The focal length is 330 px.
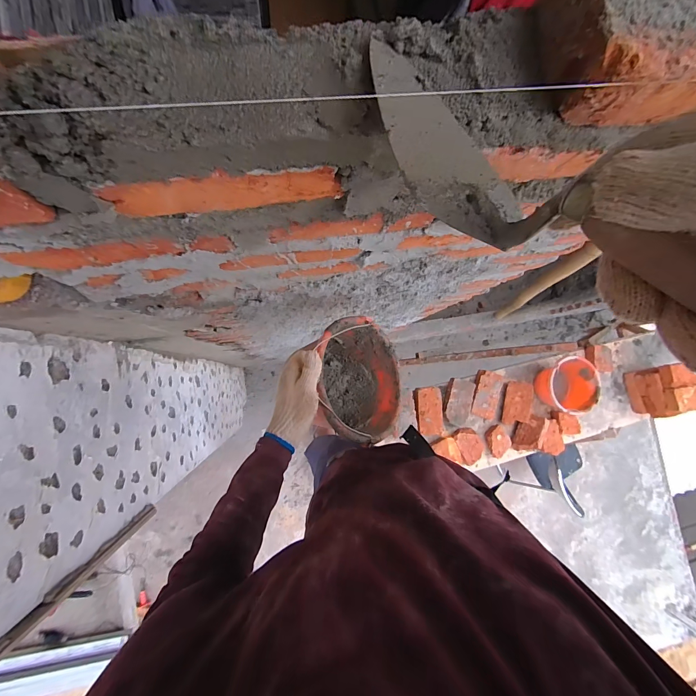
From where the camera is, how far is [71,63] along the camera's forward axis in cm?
19.5

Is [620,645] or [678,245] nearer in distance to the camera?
[678,245]

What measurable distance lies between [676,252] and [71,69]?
0.322m

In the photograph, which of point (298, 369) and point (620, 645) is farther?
point (298, 369)

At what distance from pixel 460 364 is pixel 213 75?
249.9 cm

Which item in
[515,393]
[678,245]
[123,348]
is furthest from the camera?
[515,393]

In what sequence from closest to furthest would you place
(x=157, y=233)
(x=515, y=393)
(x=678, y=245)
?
(x=678, y=245) < (x=157, y=233) < (x=515, y=393)

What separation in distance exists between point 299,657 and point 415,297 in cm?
69.8

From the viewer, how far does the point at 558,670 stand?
0.556 ft

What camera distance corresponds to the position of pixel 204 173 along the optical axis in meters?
0.234

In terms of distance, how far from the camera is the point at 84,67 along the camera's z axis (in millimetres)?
199

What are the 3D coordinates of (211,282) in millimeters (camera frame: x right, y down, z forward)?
(-190, -91, 455)

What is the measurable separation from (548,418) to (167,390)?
5.105 ft

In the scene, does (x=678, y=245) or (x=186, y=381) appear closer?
(x=678, y=245)

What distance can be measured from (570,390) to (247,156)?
1.682m

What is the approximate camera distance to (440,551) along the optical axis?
24.9cm

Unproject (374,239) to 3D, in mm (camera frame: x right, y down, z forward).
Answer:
(32, -133, 401)

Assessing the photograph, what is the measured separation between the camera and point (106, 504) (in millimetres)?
639

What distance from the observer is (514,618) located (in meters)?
0.195

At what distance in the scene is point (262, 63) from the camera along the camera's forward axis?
0.721ft

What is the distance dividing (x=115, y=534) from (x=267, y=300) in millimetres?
549

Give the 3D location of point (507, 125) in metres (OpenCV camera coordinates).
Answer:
(0.119, -0.167, 0.246)

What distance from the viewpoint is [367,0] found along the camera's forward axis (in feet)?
6.233
